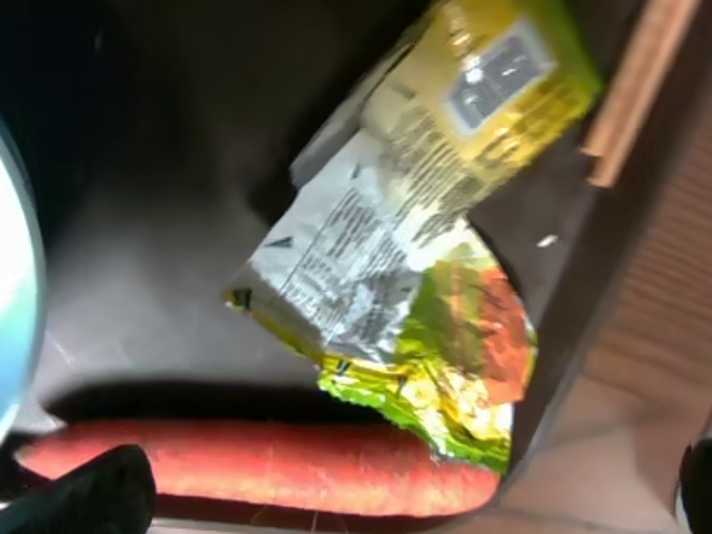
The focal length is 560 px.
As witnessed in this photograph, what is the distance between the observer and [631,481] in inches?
9.37

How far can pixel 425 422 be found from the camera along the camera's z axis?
158mm

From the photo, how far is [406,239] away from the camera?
15.8 cm

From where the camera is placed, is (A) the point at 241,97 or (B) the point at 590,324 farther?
(B) the point at 590,324

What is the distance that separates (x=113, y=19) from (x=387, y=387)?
112 mm

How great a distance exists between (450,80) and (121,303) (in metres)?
0.106

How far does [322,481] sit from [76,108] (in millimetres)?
115

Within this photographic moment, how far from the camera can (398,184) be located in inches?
5.93

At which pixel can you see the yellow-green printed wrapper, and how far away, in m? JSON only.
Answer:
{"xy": [412, 282], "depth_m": 0.162}

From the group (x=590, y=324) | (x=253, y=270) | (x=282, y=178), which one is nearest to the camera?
(x=253, y=270)

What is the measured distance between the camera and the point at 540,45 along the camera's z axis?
0.154 metres

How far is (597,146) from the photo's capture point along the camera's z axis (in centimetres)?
17.4

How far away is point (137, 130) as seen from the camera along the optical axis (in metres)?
0.145

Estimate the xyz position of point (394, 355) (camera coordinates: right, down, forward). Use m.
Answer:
(0.011, 0.024, 0.155)

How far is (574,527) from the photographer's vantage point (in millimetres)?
237

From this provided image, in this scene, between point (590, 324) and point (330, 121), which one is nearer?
point (330, 121)

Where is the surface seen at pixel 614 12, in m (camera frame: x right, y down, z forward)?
(0.080, -0.079, 0.166)

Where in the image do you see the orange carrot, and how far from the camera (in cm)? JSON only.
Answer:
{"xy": [279, 469], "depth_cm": 15.8}
